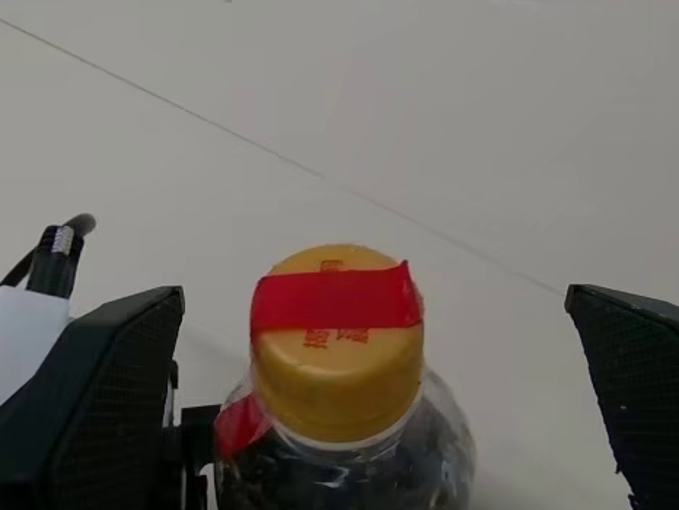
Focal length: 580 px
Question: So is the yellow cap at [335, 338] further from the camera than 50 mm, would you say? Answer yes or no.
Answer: yes

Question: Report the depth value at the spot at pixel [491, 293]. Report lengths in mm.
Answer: I'd estimate 300 mm.

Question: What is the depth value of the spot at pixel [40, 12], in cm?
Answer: About 54.0 cm from the camera.

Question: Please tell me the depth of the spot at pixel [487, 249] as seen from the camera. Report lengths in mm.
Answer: Roughly 320 mm.

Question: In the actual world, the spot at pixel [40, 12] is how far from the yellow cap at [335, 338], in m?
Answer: That's roughly 0.593 m.

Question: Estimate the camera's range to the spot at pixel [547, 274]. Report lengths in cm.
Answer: It's 30.6 cm away.

